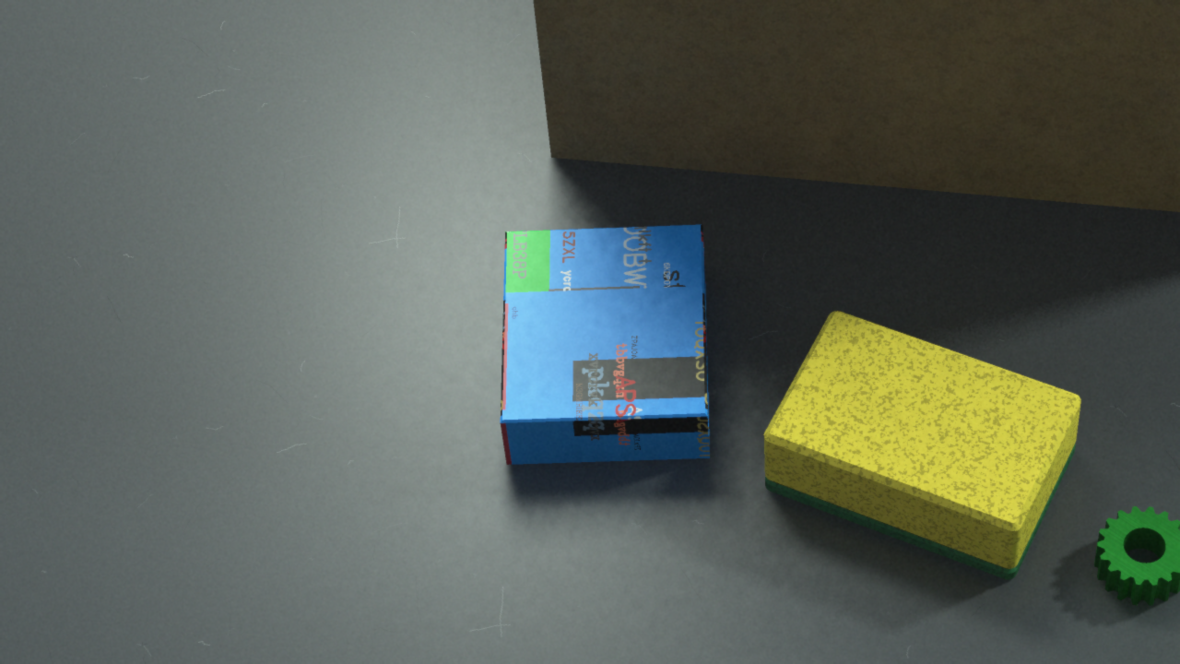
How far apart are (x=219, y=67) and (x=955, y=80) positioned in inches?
11.75

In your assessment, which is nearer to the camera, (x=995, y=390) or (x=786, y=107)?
(x=995, y=390)

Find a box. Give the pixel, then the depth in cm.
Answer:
[605,345], 102.5 cm

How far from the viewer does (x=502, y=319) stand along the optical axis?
1.07 metres

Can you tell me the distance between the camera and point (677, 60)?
1.06 metres

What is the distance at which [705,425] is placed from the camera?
3.314 ft

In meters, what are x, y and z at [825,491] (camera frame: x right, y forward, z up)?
(0.081, 0.999, -0.054)

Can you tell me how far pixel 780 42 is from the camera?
1.04m

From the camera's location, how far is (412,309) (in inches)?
42.30

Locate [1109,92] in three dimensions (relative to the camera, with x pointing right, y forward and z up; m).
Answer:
(0.184, 1.033, 0.085)

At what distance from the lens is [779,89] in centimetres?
106.1

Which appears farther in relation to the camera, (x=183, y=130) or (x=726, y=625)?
(x=183, y=130)

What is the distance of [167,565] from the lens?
1015mm

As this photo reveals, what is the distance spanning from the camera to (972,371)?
100.1 cm

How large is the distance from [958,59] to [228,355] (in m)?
0.28

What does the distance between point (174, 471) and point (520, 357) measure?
131 mm

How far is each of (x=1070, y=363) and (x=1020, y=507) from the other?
9.2cm
